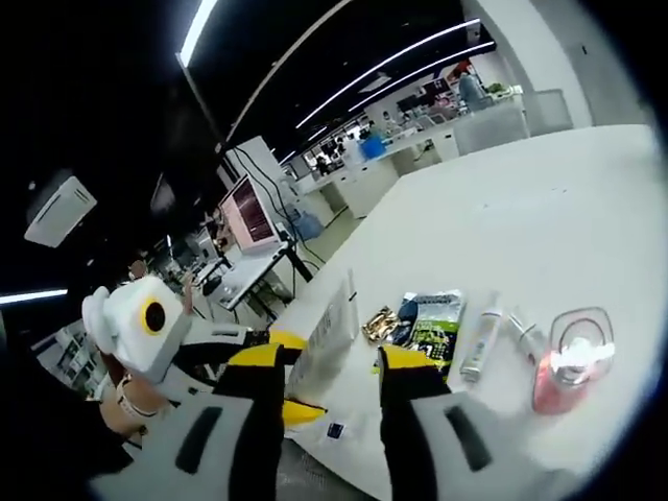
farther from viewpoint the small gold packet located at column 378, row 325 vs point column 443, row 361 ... The small gold packet located at column 378, row 325
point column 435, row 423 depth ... 4.4 cm
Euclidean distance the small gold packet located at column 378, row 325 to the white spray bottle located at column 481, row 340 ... 18.6 cm
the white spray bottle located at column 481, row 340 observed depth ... 19.8 cm
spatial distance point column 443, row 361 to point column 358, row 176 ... 283.4 cm
